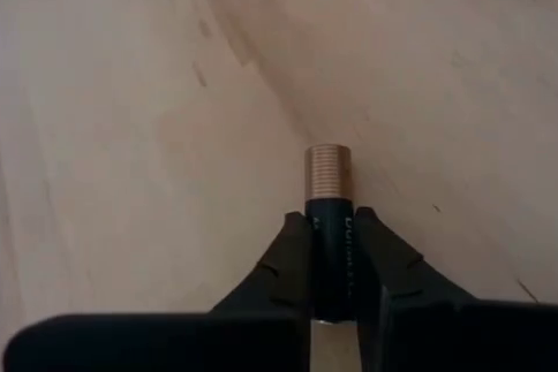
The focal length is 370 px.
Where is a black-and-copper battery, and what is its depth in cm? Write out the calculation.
Position in the image: (330, 210)
Endpoints: (326, 144), (335, 321)
Apparent span = sqrt((335 - 326)^2 + (321 - 144)^2) = 177 px
Actual span ≈ 4.2 cm
Distance = focal length * actual span / apparent span = 370 * 4.2 / 177 = 8.8 cm
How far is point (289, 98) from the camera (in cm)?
10.7
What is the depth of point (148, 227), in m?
0.107
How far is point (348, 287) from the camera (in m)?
0.082
